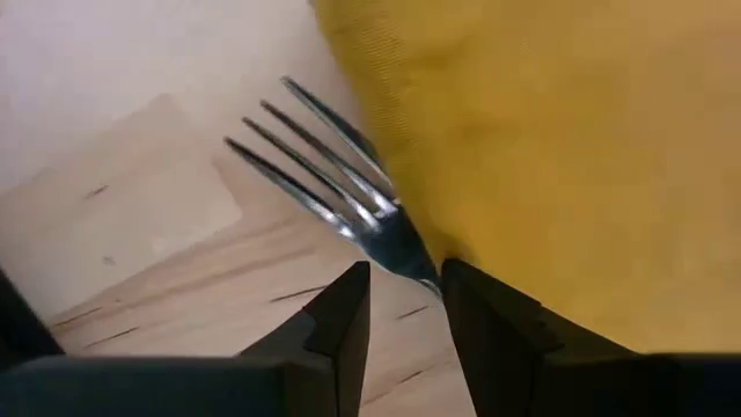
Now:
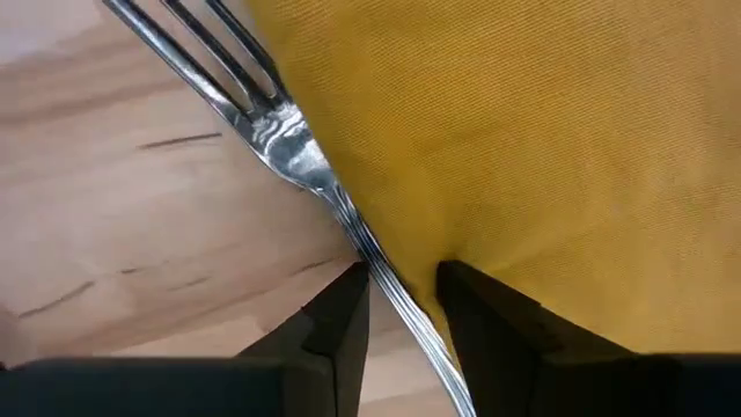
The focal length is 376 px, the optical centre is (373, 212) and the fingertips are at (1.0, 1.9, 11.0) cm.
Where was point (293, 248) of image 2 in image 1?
[405, 360]
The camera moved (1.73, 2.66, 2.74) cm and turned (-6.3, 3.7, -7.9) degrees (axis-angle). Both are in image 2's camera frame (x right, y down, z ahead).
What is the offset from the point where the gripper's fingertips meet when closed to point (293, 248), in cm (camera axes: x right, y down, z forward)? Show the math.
Same point in image 1: (405, 360)
Lens distortion: small
Without the rotation = (405, 360) rotated by (6.3, -3.7, 7.9) degrees = (363, 315)
Parallax in x = 363 − 293 = 70 px
Pixels from centre = 363 − 373 = -10 px
Depth = (focal length × move right − pixels from centre × move ahead) / parallax = (376 × 1.73 − (-10) × 2.74) / 70 = (650.48 − (-27.4)) / 70 = 677.88 / 70 = 9.7 cm
Right of the camera = (x − centre x) × depth / focal length = (293 − 373) × 9.7 / 376 = -2.1 cm
Down from the camera = (y − centre y) × depth / focal length = (248 − 212) × 9.7 / 376 = 0.9 cm
Offset = (right, down, depth) − fingertips = (-2.1, 0.9, 9.7) − (1.0, 1.9, 11.0) = (-3.1, -1.0, -1.3) cm
Between the fingers? maybe
